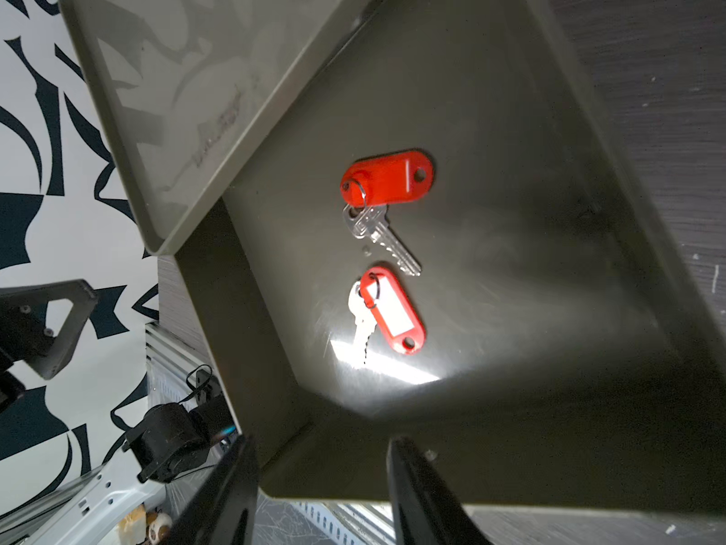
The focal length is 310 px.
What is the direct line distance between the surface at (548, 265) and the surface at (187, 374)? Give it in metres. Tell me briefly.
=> roughly 0.619 m
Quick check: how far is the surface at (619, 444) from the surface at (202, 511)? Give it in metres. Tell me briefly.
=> Around 0.137 m, point to point.
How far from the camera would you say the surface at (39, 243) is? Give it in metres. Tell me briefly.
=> 0.456 m, roughly.
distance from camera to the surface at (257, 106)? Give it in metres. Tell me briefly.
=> I'd say 0.123 m.
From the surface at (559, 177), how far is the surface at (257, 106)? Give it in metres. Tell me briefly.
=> approx 0.124 m
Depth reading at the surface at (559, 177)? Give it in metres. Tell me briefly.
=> Looks like 0.129 m.
